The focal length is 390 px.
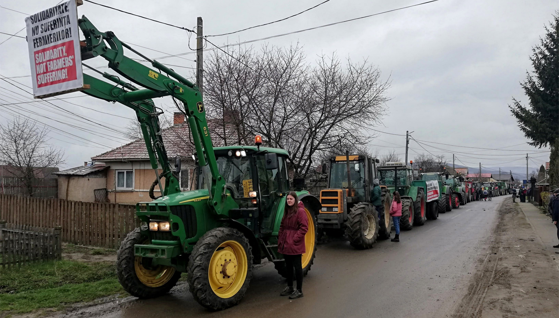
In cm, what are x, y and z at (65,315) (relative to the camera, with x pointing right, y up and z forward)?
(-303, -221, 551)

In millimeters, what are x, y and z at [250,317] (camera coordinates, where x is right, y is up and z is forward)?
(-399, -2187, 5387)

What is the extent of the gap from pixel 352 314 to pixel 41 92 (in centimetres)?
524

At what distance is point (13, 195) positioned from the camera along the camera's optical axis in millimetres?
13398

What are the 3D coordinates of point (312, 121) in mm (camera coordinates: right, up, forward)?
(1248, 1437, 14867)

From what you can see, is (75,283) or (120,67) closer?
(120,67)

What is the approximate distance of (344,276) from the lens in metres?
7.67

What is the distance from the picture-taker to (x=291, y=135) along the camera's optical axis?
14.6 m

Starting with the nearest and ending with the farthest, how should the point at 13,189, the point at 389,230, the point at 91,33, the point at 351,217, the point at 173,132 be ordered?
the point at 91,33 → the point at 351,217 → the point at 389,230 → the point at 173,132 → the point at 13,189

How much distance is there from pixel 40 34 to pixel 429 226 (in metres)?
14.6

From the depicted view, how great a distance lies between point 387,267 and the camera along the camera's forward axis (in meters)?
8.38

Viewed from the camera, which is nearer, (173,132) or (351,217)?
(351,217)

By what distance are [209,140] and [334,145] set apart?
9.80 meters

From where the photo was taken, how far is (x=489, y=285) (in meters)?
6.85

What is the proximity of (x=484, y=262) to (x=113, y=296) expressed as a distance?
768 centimetres

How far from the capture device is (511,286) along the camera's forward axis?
22.1 feet

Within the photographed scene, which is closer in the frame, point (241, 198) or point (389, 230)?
point (241, 198)

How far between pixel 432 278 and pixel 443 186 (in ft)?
61.4

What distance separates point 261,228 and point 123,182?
682 inches

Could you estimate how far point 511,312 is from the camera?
17.9ft

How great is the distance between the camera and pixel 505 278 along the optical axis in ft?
23.9

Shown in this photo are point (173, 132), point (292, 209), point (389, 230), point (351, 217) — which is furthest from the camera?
point (173, 132)

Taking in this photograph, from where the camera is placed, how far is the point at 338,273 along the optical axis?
7.93 meters
